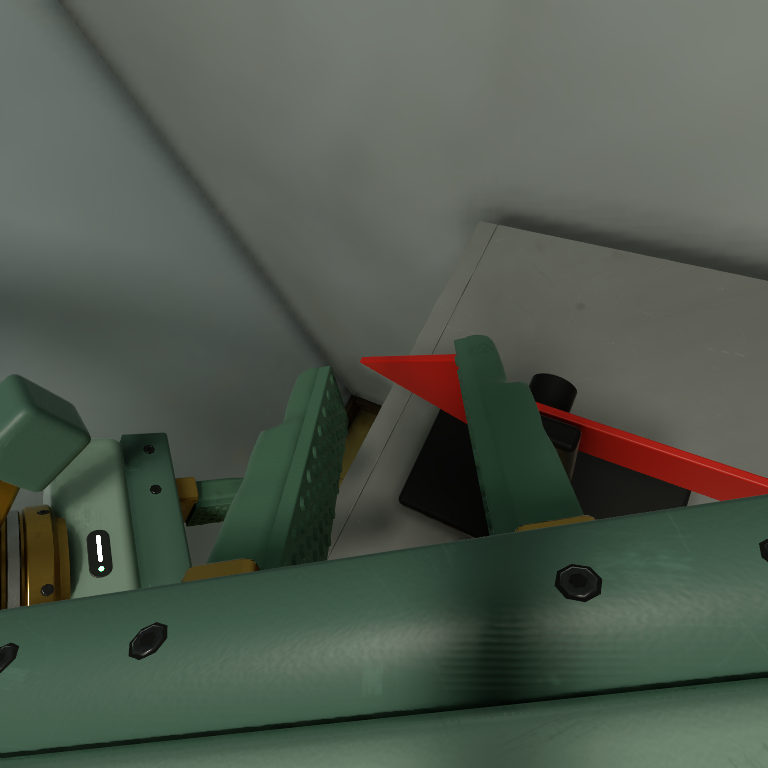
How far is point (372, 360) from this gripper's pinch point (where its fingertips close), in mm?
124

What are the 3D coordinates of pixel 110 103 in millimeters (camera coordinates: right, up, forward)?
(-303, 311, 582)

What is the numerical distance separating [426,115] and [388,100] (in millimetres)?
34

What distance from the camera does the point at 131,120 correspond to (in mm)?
609

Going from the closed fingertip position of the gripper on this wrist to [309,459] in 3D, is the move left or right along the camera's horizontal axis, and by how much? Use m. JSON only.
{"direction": "left", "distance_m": 0.020}

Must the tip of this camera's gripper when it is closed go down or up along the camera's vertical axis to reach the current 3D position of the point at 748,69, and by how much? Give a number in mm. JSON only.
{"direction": "up", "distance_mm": 171}

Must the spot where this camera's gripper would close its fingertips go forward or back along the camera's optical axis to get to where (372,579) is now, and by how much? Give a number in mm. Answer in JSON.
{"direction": "back", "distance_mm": 90}

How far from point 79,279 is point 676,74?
61.5 centimetres

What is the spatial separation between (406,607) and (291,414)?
7.8 cm

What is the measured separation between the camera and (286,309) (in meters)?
0.98

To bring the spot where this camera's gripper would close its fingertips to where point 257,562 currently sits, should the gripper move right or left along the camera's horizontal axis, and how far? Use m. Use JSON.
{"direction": "left", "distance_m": 0.025}

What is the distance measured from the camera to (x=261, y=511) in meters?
0.10

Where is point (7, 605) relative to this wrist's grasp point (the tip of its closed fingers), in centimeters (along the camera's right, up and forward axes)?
(-13.0, -7.5, 2.3)

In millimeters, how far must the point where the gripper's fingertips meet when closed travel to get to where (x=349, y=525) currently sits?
254

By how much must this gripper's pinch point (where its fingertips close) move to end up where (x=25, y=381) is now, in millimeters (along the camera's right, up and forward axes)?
(-114, 0, 7)

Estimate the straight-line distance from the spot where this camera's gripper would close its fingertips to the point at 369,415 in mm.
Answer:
1190

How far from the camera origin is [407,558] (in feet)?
0.21

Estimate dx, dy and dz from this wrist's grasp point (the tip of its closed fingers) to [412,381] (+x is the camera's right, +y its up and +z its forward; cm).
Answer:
(1.0, 0.1, 12.0)

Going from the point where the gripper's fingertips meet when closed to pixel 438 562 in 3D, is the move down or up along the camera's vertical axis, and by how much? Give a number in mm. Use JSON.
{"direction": "down", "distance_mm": 22}

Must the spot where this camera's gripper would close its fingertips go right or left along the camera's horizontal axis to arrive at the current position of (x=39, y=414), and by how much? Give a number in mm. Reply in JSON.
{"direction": "left", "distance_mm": 103}
